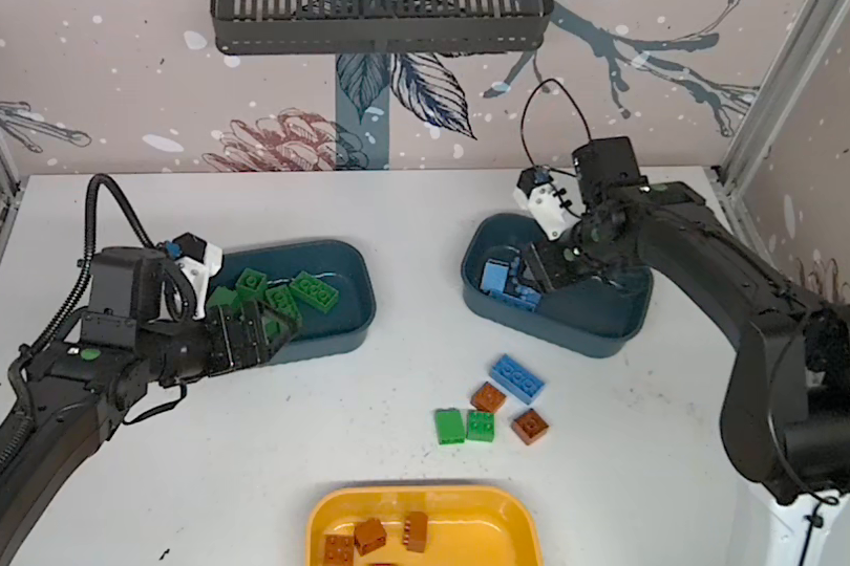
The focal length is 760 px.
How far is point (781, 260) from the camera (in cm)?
117.4
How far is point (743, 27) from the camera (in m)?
1.096
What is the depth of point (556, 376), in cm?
101.0
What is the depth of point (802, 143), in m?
1.121
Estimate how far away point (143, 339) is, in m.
0.699
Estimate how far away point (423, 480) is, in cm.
91.6
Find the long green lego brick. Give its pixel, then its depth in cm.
(310, 286), 108.6 cm
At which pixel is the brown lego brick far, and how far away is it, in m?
(528, 426), 0.946 m
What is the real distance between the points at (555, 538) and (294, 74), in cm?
72.9
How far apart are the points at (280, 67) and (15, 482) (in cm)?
78.6
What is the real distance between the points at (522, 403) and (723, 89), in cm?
60.8
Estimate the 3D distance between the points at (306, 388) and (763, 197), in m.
0.803
